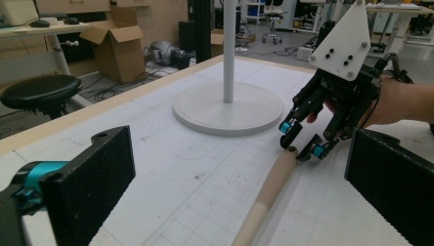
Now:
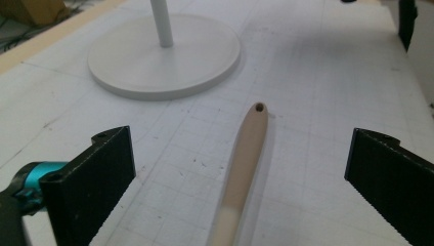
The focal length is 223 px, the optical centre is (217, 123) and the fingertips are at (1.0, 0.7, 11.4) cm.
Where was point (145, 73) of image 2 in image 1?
[211, 116]
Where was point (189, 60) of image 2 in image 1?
[243, 113]
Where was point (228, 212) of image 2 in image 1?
[259, 205]
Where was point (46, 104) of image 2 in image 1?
[143, 126]
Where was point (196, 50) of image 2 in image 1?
[249, 107]
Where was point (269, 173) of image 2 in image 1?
[294, 194]
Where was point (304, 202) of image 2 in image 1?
[319, 217]
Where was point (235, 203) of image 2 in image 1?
[266, 201]
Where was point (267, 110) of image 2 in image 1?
[298, 152]
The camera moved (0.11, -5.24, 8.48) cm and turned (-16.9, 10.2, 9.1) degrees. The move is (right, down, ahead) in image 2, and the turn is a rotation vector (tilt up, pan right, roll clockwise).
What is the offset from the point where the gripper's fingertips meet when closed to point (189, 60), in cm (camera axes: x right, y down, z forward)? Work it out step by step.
Same point in image 1: (243, 113)
Lens distortion: small
With the camera's turn undone = (243, 113) rotated by (16.9, -10.2, -9.1) degrees = (196, 43)
Disparity in y = 43 - 60 = -17 px
Pixels from centre = 43 - 123 = -80 px
Depth = (focal length * move down - pixels from centre * move ahead) / disparity = (223 * (-5.24) - (-80) * 8.48) / (-17) = (-1168.52 - (-678.4)) / (-17) = -490.12 / (-17) = 28.8 cm
Right of the camera = (x - centre x) * depth / focal length = (189 - 217) * 28.8 / 223 = -3.6 cm
Down from the camera = (y - centre y) * depth / focal length = (60 - 123) * 28.8 / 223 = -8.1 cm
From the fingertips = (right, down, depth) - fingertips = (-3.6, -8.1, 28.8) - (1.0, 0.7, 11.4) = (-4.6, -8.8, 17.4) cm
Would closing now pinch that exact spot? no
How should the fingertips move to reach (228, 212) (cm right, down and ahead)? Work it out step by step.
Same point in image 1: (259, 205)
Lens distortion: small
With the camera's turn undone = (259, 205) rotated by (16.9, -10.2, -9.1) degrees = (224, 131)
Disparity in y = 131 - 212 = -81 px
Pixels from centre = 131 - 123 = 8 px
Depth = (focal length * move down - pixels from centre * move ahead) / disparity = (223 * (-5.24) - 8 * 8.48) / (-81) = (-1168.52 - 67.84) / (-81) = -1236.36 / (-81) = 15.3 cm
Right of the camera = (x - centre x) * depth / focal length = (228 - 217) * 15.3 / 223 = 0.8 cm
Down from the camera = (y - centre y) * depth / focal length = (212 - 123) * 15.3 / 223 = 6.1 cm
From the fingertips = (right, down, depth) - fingertips = (0.8, 6.1, 15.3) - (1.0, 0.7, 11.4) = (-0.2, 5.4, 3.9) cm
Would closing now pinch that exact spot? no
